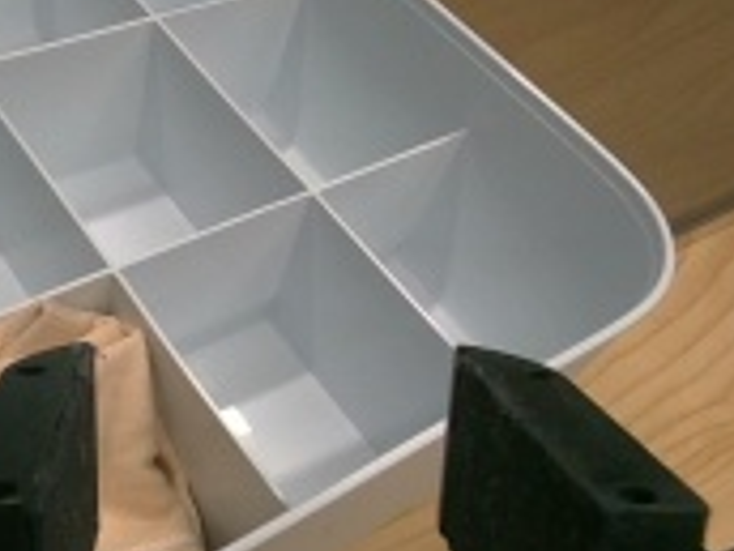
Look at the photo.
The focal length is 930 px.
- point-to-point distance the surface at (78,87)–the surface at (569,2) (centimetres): 26.7
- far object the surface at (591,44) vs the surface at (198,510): surface at (591,44)
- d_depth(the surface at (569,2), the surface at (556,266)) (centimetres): 19.2
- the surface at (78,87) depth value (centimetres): 27.3
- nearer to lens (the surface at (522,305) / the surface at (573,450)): surface at (573,450)
